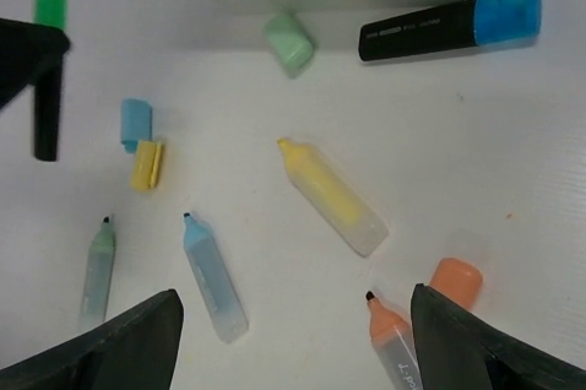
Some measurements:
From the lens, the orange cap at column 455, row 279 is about 24.8 cm away.
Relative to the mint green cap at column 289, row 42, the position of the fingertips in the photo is lower.
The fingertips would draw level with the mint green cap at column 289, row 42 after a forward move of 22.8 cm.
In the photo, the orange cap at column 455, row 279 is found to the right of the gripper.
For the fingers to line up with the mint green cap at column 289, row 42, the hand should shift 0.9 cm to the left.
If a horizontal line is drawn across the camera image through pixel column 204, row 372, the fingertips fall above it.
